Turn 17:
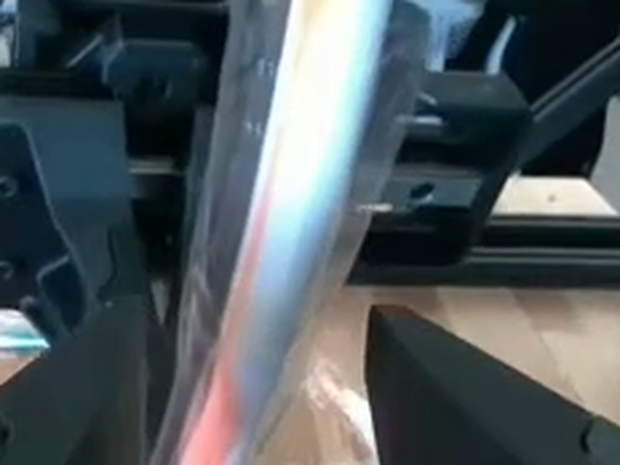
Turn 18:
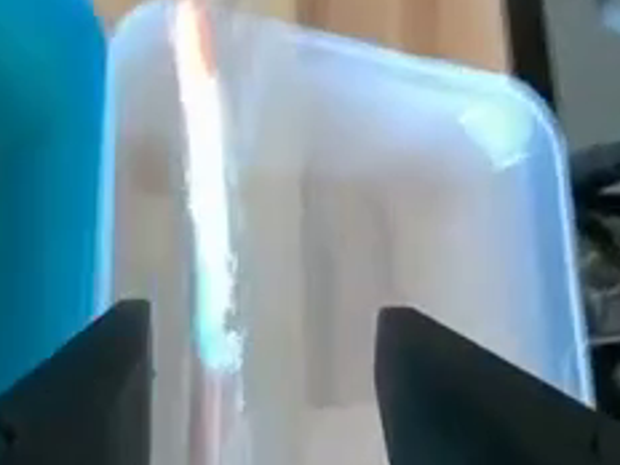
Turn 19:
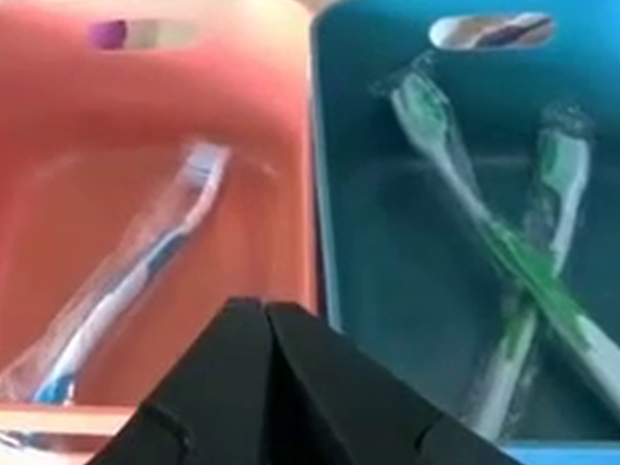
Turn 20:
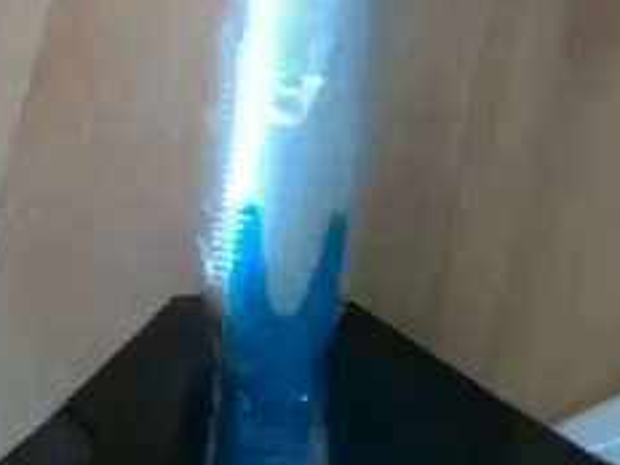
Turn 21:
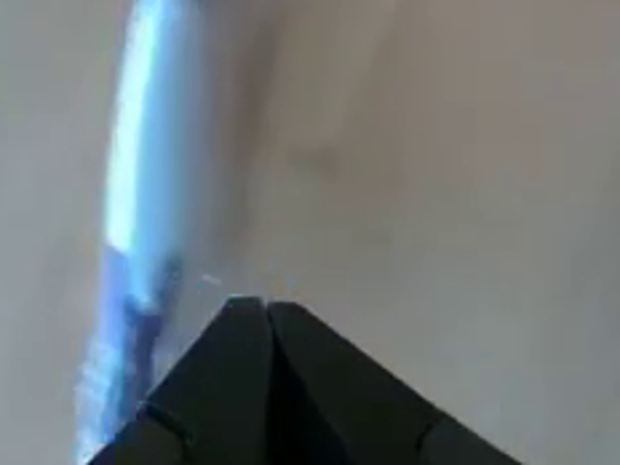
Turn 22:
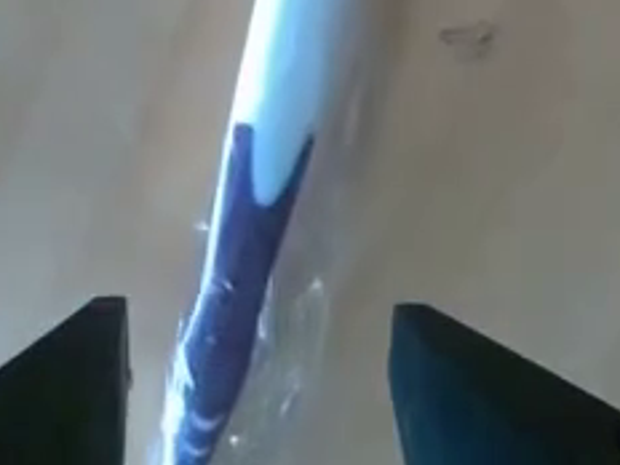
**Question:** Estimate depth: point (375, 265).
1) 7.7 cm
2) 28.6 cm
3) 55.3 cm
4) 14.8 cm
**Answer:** 4

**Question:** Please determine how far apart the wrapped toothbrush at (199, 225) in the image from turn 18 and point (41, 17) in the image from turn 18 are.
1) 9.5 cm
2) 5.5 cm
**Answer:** 2

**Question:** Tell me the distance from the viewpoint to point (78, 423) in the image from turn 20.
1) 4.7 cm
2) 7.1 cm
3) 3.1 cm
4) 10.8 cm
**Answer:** 2

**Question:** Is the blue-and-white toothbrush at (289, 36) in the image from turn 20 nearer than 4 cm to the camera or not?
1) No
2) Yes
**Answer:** 1

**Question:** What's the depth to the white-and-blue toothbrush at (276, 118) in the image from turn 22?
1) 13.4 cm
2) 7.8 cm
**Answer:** 1

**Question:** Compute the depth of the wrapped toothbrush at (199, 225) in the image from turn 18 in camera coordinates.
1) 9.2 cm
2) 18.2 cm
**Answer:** 2

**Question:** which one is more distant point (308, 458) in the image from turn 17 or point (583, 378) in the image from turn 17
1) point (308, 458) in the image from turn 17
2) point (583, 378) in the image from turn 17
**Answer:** 2

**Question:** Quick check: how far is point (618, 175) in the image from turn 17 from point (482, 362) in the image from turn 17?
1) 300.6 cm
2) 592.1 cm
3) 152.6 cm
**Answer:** 1

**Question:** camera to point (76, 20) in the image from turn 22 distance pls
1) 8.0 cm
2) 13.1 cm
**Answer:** 2

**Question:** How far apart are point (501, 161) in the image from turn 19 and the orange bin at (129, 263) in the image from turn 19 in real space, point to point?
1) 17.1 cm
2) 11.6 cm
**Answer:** 1

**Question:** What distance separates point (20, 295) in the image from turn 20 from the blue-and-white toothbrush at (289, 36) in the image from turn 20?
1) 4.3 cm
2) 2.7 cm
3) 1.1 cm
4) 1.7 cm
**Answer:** 1

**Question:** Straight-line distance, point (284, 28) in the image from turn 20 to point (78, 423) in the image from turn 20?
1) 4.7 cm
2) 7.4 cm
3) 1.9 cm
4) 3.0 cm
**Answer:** 1

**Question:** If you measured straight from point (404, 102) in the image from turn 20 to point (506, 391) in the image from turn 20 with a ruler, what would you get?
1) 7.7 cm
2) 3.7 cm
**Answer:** 2

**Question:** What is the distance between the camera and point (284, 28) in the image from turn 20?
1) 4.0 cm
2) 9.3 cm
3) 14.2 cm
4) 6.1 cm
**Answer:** 2

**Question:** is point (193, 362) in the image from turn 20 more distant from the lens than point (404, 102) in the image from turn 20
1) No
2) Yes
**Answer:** 1

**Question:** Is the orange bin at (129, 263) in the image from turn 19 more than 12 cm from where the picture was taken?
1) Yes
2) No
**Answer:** 1

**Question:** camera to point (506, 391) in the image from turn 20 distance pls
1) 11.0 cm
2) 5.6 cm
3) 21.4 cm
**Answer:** 1

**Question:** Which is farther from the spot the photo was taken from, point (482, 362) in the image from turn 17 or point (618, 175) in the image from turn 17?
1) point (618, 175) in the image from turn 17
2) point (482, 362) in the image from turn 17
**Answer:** 1

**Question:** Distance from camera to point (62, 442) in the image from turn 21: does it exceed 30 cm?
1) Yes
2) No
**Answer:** 2

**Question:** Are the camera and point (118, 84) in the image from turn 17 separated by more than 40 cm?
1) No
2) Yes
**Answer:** 1

